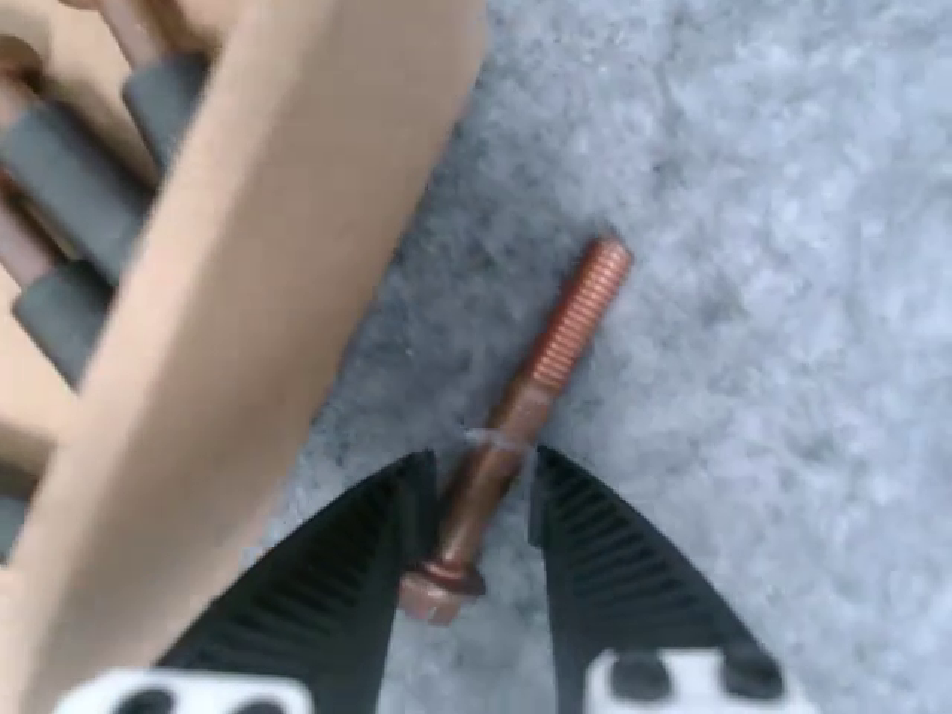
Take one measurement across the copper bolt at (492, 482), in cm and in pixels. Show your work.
True span ≈ 7.5 cm
Opposite edges: (426, 618), (612, 236)
Span in pixels = √((612 − 426)² + (618 − 236)²) = 425 px
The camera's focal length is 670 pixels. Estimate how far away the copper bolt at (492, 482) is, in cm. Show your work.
Depth = focal length × true span ÷ span in pixels = 670 × 7.5 ÷ 425 = 11.8 cm
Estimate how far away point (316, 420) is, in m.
0.13
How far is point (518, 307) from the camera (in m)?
0.13
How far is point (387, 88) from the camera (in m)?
0.08
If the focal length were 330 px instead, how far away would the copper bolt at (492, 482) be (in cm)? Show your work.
Depth = focal length × true span ÷ span in pixels = 330 × 7.5 ÷ 425 = 5.8 cm
